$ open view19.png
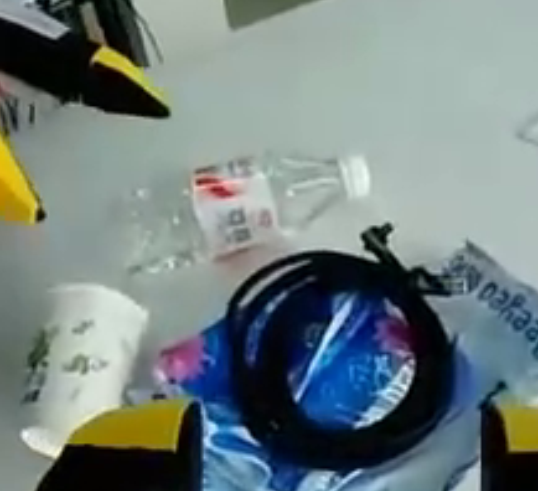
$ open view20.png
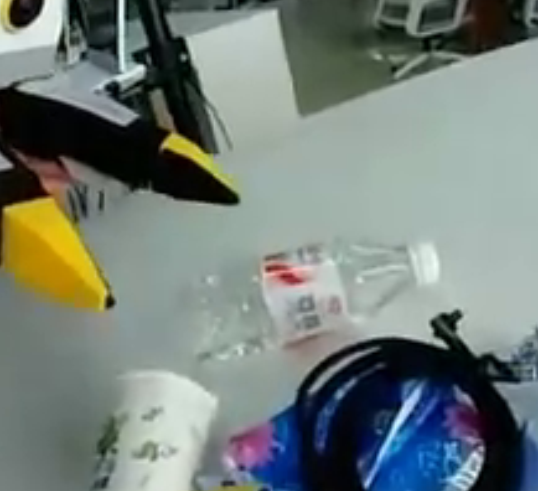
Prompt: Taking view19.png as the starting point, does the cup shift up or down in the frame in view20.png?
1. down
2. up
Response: 1. down

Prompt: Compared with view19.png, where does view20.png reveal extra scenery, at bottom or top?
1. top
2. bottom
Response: 1. top

